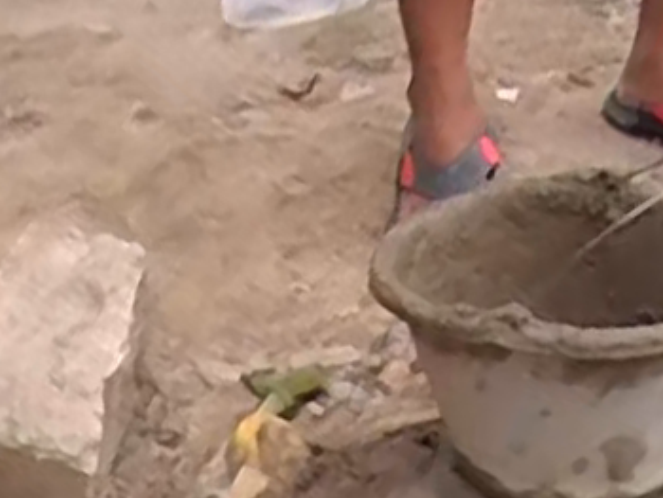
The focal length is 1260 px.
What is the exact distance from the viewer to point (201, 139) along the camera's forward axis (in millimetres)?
1378

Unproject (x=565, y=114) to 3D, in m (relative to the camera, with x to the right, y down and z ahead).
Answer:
(0.272, -0.157, 1.451)

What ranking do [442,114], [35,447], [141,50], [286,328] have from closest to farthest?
[35,447] < [286,328] < [442,114] < [141,50]

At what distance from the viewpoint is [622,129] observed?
1.418 meters

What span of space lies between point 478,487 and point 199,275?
17.14 inches

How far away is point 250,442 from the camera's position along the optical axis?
0.941 metres

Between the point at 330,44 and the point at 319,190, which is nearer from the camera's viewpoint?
the point at 319,190

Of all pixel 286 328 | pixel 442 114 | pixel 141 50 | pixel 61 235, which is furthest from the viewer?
pixel 141 50

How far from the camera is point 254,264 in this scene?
120.2 centimetres

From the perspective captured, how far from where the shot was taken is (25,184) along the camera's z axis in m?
1.250

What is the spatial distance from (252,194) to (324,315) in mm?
180

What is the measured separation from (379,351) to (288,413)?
10.5 cm

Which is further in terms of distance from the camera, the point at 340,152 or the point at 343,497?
the point at 340,152

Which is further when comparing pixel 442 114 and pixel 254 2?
pixel 254 2

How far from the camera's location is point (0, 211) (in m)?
1.196

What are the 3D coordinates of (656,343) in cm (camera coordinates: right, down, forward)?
(18.3, 5.3, 69.7)

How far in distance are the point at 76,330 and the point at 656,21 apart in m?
0.727

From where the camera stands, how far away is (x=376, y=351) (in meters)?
1.060

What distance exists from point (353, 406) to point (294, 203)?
31.4 cm

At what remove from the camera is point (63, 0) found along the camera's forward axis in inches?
76.41

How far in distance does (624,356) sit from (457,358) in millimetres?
108

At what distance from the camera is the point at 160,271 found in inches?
46.12

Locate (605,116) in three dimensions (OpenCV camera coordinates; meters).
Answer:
(0.318, -0.154, 1.445)
